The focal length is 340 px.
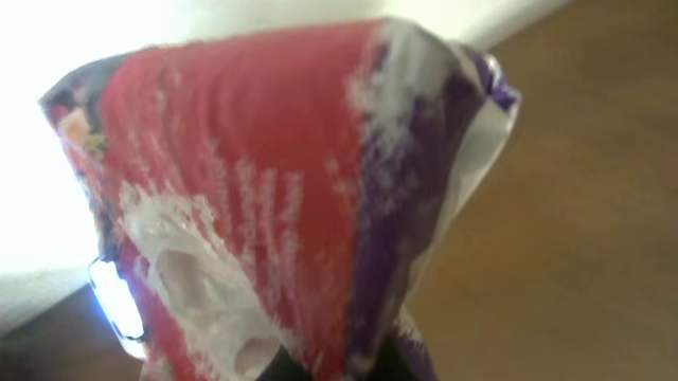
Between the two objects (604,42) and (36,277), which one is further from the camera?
(36,277)

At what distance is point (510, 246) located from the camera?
21.0 centimetres

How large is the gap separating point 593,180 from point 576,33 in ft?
0.302

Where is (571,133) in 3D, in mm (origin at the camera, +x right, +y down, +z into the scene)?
(139, -33, 201)

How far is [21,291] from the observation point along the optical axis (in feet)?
1.707

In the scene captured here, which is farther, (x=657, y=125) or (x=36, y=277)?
(x=36, y=277)

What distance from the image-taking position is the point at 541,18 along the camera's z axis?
22.0 centimetres

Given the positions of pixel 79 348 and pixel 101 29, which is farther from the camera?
pixel 79 348

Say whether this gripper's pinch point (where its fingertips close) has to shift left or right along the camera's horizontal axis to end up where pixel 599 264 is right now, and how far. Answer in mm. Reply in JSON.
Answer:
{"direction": "right", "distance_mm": 142}

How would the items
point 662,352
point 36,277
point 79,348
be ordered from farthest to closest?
1. point 79,348
2. point 36,277
3. point 662,352

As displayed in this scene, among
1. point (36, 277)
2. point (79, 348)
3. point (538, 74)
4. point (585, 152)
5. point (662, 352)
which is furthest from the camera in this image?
point (79, 348)

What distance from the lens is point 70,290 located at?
565 mm

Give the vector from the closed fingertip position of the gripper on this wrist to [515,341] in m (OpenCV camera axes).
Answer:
(0.106, 0.055, 0.106)

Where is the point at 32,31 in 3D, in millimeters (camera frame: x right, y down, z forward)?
(-151, -79, 170)

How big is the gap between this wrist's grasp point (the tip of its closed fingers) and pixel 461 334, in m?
0.158

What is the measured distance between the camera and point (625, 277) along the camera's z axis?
17.7 cm

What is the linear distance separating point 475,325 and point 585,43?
0.184 meters

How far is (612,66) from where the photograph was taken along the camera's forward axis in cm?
19.5

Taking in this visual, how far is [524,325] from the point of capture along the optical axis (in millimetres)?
199

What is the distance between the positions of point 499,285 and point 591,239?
56mm

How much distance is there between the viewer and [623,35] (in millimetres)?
194

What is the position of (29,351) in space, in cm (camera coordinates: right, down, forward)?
(-58.2, 30.9, 64.7)

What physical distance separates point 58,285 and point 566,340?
65.6cm

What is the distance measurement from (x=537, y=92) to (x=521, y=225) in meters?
0.085

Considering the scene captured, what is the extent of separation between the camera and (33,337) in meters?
0.648

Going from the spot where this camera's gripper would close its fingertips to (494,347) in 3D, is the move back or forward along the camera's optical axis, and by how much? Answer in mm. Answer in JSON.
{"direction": "forward", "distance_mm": 111}

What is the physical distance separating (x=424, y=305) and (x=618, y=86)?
0.573 ft
